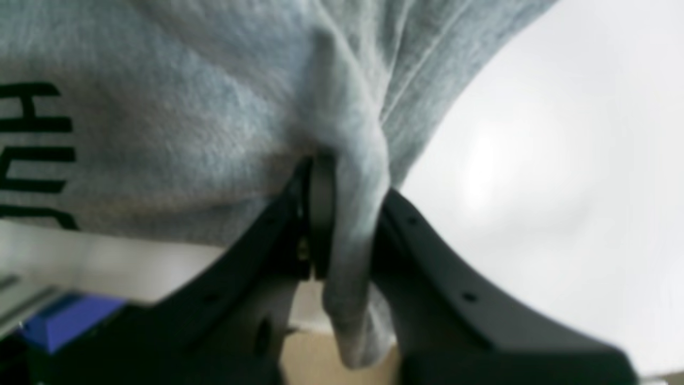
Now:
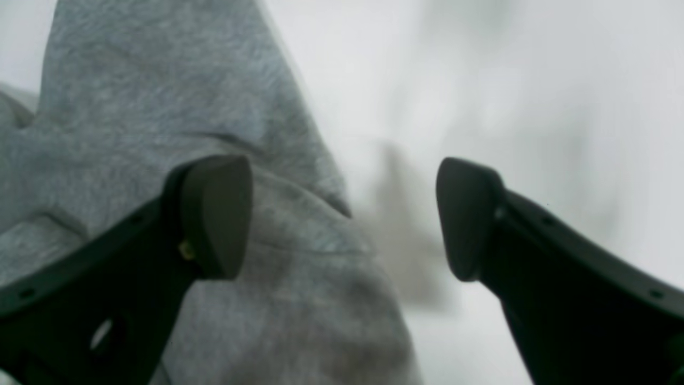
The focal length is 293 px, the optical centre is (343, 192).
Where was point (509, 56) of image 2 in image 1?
out of view
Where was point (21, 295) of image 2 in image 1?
on the gripper
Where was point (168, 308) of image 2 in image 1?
on the gripper
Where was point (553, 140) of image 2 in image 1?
out of view
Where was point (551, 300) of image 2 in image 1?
on the gripper
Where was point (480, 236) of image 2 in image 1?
on the gripper
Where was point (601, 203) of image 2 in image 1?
out of view
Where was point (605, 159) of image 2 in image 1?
out of view
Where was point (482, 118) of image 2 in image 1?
out of view
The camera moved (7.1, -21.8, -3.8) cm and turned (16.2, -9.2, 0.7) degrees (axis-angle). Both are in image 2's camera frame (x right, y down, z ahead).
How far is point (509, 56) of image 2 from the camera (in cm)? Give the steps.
Same point in image 1: out of view, so can't triangulate
Depth ≈ 14.6 cm
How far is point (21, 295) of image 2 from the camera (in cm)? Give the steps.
Same point in image 1: it moves with the camera, so can't triangulate
Depth ≈ 4.5 cm
